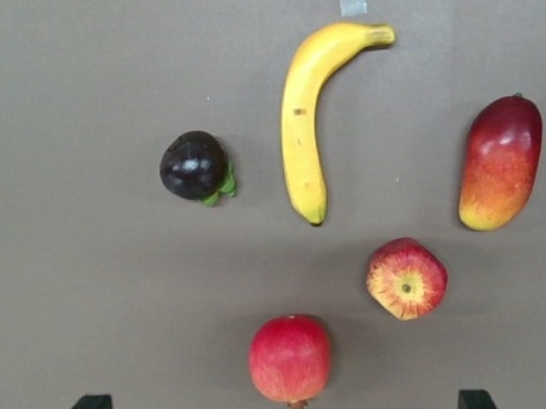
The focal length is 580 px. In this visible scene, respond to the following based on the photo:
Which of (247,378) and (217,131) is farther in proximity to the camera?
(247,378)

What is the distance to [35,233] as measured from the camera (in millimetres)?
605

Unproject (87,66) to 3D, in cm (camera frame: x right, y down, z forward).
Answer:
(-17.5, -13.2, 56.8)

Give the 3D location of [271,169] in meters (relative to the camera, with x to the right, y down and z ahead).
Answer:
(0.000, -0.034, 0.558)

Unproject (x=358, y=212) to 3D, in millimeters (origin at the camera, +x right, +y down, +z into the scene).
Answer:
(83, 8, 553)

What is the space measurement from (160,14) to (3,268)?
0.301 metres

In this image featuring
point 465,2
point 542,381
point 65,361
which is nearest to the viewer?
point 465,2

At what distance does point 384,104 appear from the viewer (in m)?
0.533

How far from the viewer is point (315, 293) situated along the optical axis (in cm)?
57.2

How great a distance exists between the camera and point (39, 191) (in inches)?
23.48

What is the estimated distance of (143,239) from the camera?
58.9cm

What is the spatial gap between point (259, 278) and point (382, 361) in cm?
14.7

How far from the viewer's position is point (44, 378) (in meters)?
0.630

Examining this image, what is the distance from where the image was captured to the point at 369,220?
21.75 inches

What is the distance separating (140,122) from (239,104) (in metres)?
0.098

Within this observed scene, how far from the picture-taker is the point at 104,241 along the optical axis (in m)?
0.595

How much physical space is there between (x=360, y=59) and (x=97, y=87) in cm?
25.2

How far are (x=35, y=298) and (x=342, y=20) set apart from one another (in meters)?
0.412

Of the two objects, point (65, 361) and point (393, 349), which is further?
point (65, 361)

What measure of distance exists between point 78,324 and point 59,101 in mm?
224

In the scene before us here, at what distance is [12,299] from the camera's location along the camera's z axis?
62.1cm

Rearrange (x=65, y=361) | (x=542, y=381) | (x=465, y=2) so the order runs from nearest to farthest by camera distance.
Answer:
1. (x=465, y=2)
2. (x=542, y=381)
3. (x=65, y=361)

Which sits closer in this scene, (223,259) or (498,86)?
(498,86)
